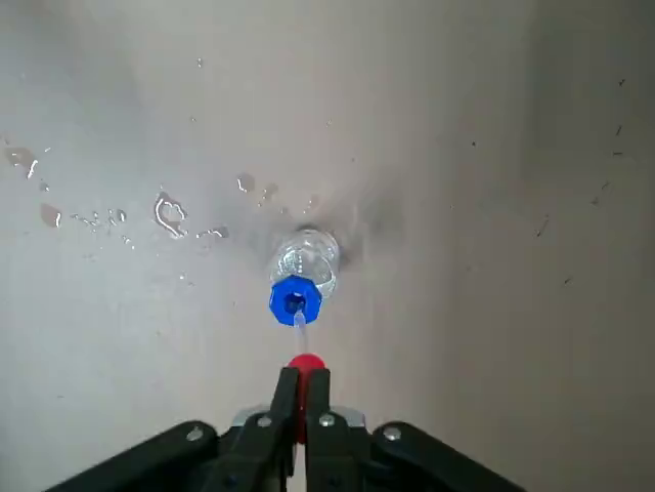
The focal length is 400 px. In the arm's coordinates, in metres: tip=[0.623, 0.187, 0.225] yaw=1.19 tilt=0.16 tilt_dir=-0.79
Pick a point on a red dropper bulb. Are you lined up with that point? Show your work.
Red dropper bulb: pixel (303, 362)
Where the gripper would land: (331, 264)
Offset right in the picture ≈ -0.002 m
Offset up in the picture ≈ 0.009 m (as if seen from straight overhead; perspective puts the point's pixel below the landing spot)
Picture right, in the arm's axes = (cos(yaw), sin(yaw)) = (cos(1.19), sin(1.19)) = (0.372, 0.928)
Picture up, in the arm's axes = (-sin(yaw), cos(yaw)) = (-0.928, 0.372)
Move = offset right * picture right + offset up * picture up = -0.002 * (0.372, 0.928) + 0.009 * (-0.928, 0.372) = (-0.009, 0.001) m
Target = tip + move = (0.623, 0.187) + (-0.009, 0.001) = (0.614, 0.188) m
Length of the move = sqrt((-0.009)^2 + 0.001^2) = 0.009 m
Lined up (within 0.02 m)? 0.009 < 0.02, so yes
